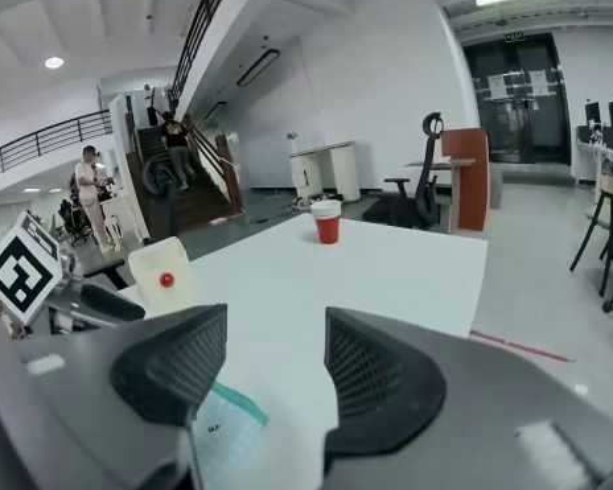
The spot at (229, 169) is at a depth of 281 cm.
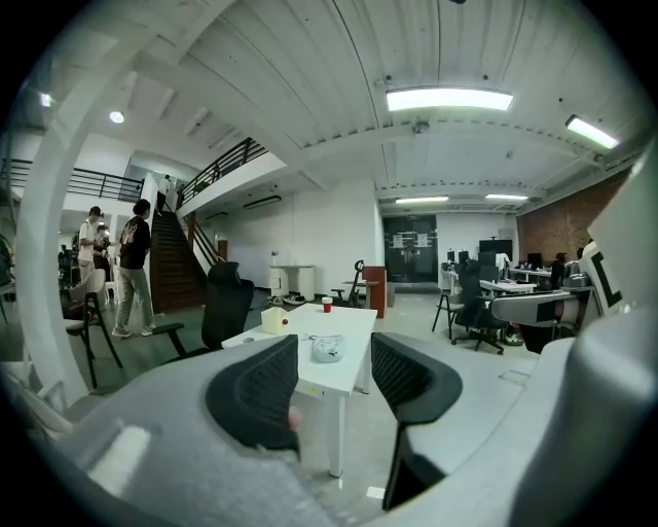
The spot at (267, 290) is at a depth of 391 cm.
